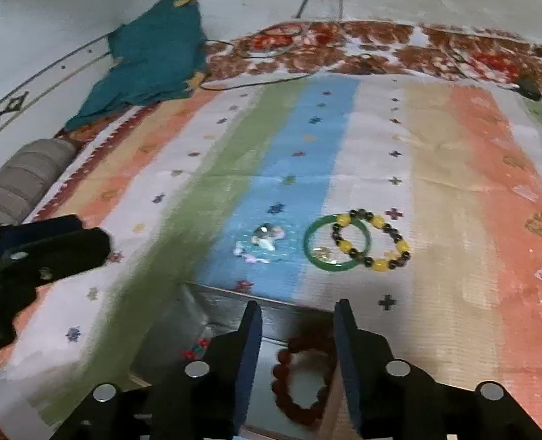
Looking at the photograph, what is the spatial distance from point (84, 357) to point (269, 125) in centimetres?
46.3

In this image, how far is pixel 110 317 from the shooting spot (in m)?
0.30

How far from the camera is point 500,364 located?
0.604 feet

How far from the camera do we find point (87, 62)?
3.104ft

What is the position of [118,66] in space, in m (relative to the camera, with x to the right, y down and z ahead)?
(-0.509, -0.503, 0.839)

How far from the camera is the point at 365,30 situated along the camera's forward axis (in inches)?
31.18

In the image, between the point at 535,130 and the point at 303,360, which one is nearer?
the point at 303,360

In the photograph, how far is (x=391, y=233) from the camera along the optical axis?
1.017 ft

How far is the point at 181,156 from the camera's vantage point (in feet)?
1.72

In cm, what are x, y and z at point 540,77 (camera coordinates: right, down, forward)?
(69.0, -39.6, 51.9)

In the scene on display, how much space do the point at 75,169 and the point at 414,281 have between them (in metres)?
0.72

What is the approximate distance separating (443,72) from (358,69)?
21.5 cm

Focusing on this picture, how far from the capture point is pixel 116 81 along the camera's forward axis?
0.81 metres

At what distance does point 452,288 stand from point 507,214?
0.14 m

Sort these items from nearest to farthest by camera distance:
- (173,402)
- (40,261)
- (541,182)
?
1. (173,402)
2. (40,261)
3. (541,182)

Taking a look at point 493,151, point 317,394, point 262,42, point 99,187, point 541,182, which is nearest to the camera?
point 317,394

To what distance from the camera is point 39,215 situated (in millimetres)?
522

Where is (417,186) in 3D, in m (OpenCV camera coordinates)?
(0.179, -0.043, 0.352)

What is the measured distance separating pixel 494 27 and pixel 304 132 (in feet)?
2.60

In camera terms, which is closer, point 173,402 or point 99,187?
point 173,402

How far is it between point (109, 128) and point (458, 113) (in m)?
0.83

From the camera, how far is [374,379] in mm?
73

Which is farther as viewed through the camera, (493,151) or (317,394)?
(493,151)
